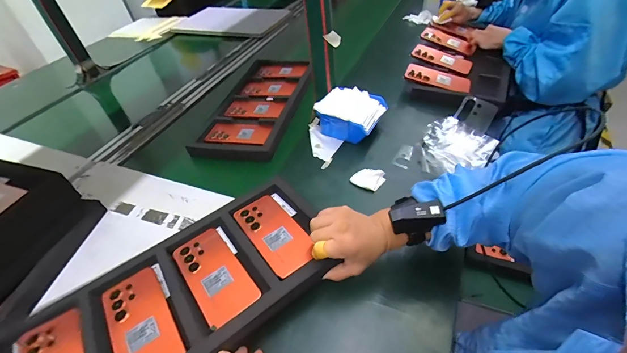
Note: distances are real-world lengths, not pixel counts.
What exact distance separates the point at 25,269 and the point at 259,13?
4.497ft

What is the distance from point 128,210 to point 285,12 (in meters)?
1.18

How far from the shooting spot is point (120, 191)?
660 mm

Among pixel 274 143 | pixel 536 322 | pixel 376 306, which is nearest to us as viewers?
pixel 536 322

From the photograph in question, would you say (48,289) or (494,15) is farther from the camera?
(494,15)

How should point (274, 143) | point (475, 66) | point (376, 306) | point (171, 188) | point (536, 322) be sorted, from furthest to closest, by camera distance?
point (475, 66), point (274, 143), point (171, 188), point (376, 306), point (536, 322)

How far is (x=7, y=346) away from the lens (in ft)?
1.34

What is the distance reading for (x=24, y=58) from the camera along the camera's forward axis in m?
1.74

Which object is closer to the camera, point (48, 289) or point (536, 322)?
point (536, 322)

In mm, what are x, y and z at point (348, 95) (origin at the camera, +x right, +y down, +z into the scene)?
(82, -190, 749)

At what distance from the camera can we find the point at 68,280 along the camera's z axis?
1.689 ft

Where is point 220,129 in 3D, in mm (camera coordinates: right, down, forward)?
(-237, -119, 810)

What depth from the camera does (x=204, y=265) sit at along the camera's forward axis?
48.7 centimetres

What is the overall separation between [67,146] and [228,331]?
2072 mm

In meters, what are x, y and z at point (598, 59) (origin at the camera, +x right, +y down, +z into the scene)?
(0.586, -0.241, 0.655)

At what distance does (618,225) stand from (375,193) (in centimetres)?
43.1

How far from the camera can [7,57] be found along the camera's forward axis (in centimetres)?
170.8

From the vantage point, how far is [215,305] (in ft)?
1.43

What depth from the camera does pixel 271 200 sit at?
0.58m

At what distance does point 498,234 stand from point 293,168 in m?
0.41

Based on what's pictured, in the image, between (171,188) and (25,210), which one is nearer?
(25,210)

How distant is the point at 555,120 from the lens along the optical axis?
31.48 inches
